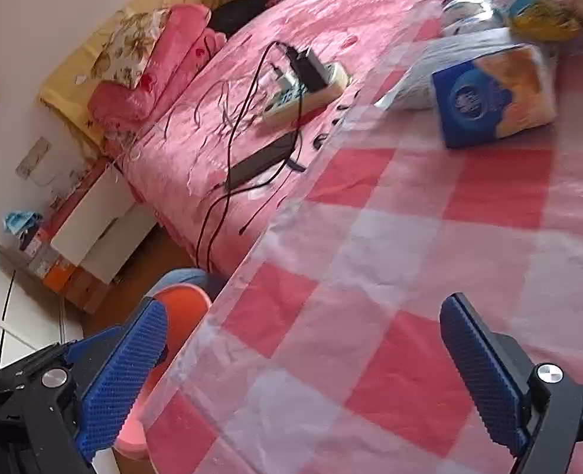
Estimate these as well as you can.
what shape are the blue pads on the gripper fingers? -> Roughly oval, with rounded ends
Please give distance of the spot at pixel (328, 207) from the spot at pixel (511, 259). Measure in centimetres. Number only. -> 13.4
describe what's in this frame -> A gripper with two blue-padded fingers is over a red and white checked surface with a small blue item near the top, beside a pink patterned surface with a black cable and other items on it.
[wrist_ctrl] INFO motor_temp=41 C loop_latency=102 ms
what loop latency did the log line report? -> The loop latency was 102 ms.
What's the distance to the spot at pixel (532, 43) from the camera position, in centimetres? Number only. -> 18.5
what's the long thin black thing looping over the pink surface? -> A cable
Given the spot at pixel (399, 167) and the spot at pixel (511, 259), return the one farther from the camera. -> spot at pixel (399, 167)
